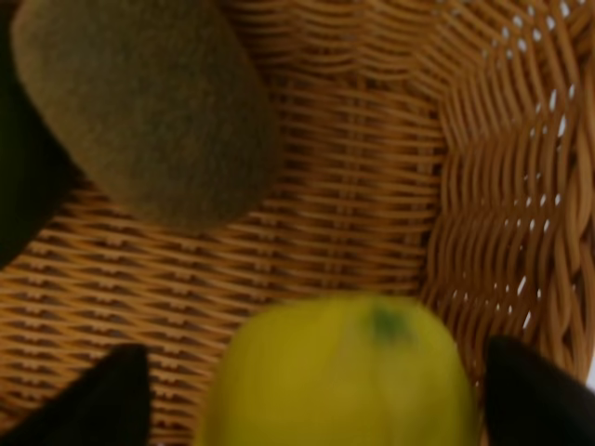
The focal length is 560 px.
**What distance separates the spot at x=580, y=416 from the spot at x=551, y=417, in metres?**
Roughly 0.009 metres.

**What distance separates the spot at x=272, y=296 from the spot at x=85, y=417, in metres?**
Roughly 0.111 metres.

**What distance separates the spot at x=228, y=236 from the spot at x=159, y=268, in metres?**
Roughly 0.028 metres.

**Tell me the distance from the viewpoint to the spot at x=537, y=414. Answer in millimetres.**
Close to 108 millimetres.

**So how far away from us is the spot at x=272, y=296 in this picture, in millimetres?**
About 208 millimetres.

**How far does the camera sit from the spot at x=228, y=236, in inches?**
8.1 inches from the camera.

